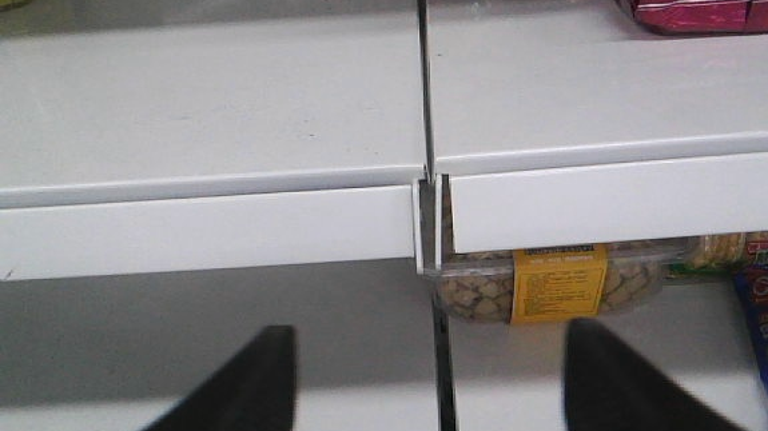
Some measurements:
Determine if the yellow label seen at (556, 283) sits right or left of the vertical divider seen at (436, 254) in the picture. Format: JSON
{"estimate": "right"}

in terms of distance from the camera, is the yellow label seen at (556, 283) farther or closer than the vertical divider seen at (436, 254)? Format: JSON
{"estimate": "farther"}

